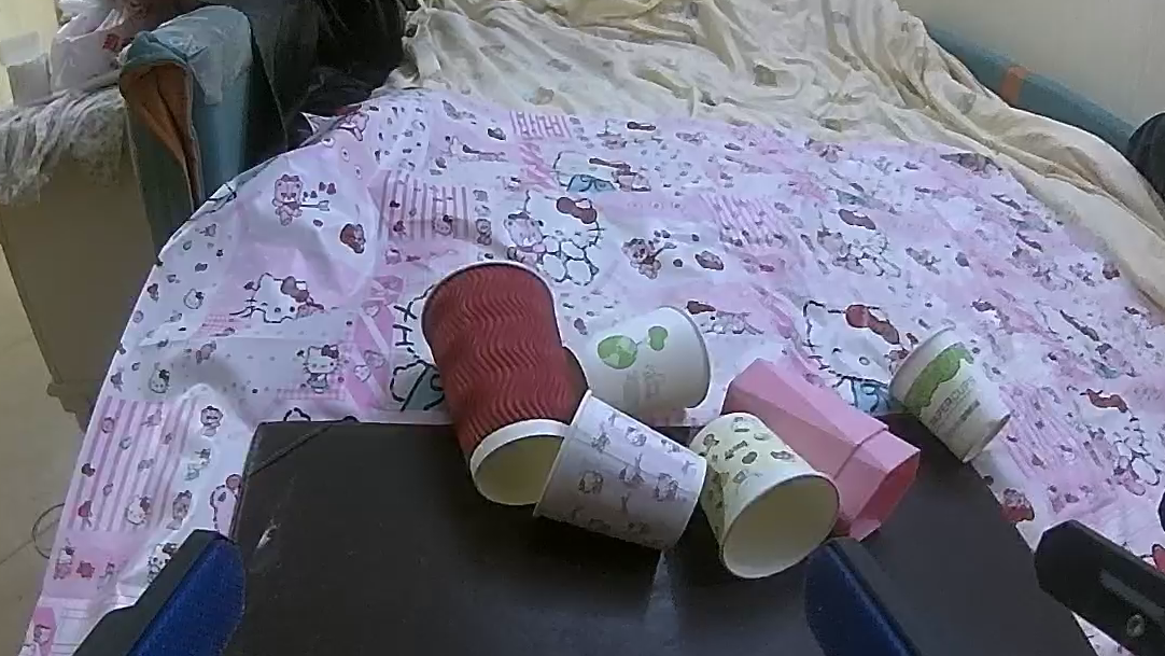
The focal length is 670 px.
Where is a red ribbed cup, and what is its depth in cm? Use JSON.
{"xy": [491, 332], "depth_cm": 36.5}
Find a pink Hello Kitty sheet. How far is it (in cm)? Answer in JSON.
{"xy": [819, 259], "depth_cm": 61.4}
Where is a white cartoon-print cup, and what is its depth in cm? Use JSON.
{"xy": [772, 506], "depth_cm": 30.3}
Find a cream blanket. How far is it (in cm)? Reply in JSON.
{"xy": [801, 44], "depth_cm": 133.2}
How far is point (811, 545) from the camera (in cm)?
32.5
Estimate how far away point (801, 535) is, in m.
0.319
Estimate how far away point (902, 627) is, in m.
0.075
